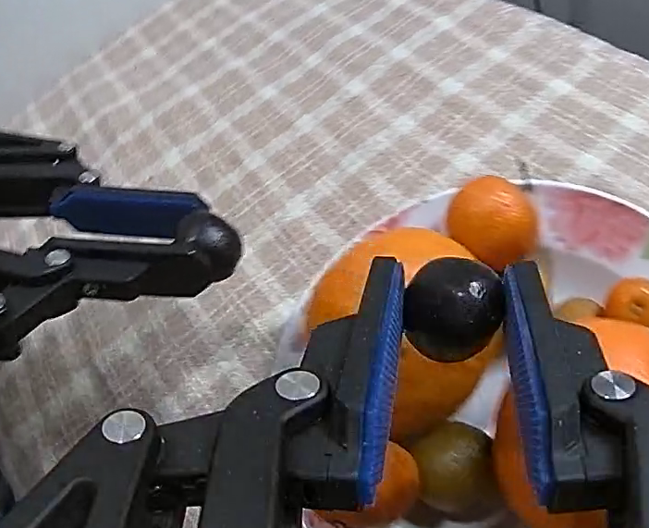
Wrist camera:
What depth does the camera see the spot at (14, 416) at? 29.3 cm
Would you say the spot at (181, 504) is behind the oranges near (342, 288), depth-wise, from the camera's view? Nope
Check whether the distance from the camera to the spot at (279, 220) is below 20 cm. Nope
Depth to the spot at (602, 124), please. 27.3 cm
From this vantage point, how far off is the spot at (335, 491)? 7.7 cm
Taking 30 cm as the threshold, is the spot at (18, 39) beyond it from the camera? Yep
